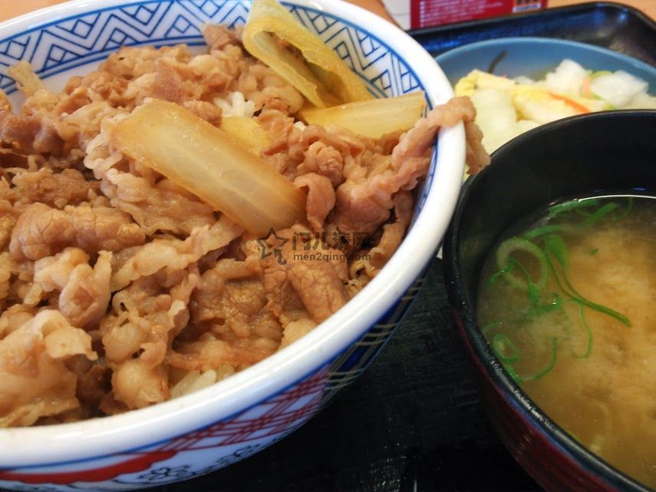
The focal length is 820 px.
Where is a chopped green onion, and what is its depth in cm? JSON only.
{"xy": [583, 299], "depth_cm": 20.7}
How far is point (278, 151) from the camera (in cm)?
18.1
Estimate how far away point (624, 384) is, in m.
0.191
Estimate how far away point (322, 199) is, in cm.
17.3
